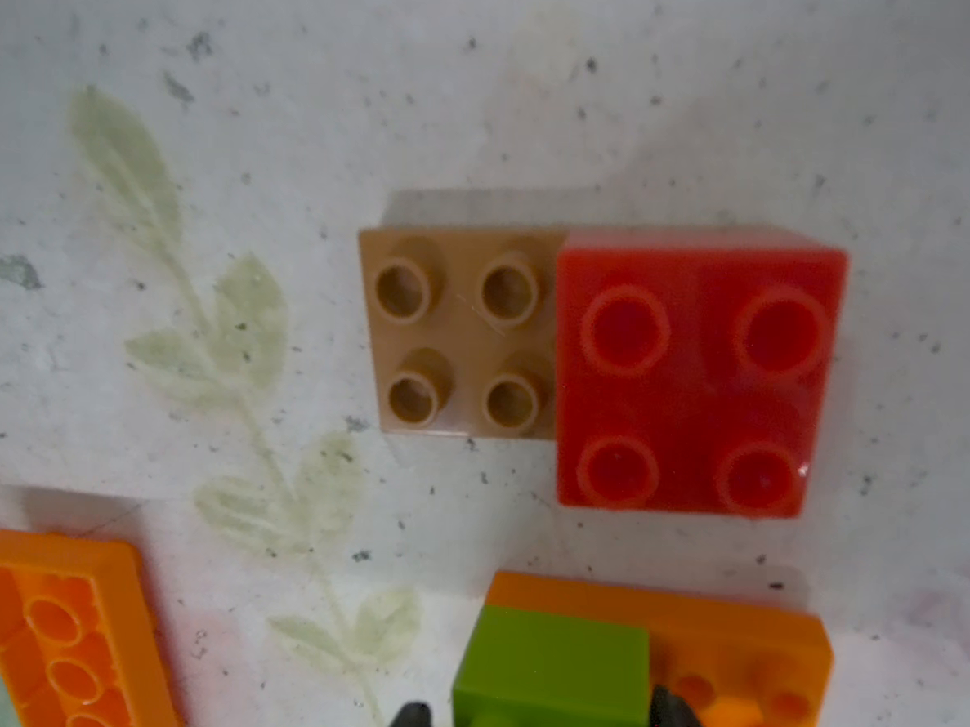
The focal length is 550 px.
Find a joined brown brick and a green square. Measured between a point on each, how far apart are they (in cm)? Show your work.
Joined brown brick: at (454, 329), depth ≈ 8.6 cm
Green square: at (547, 685), depth ≈ 9.1 cm
Gap in the image plane ≈ 5.6 cm
Depth gap = 9.1 − 8.6 = 0.5 cm
Distance = √(gap in the image plane² + depth gap²) = √(5.6² + 0.5²) = 5.6 cm
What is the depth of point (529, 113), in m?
0.083
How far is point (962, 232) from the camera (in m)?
0.082
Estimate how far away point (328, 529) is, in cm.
11.6
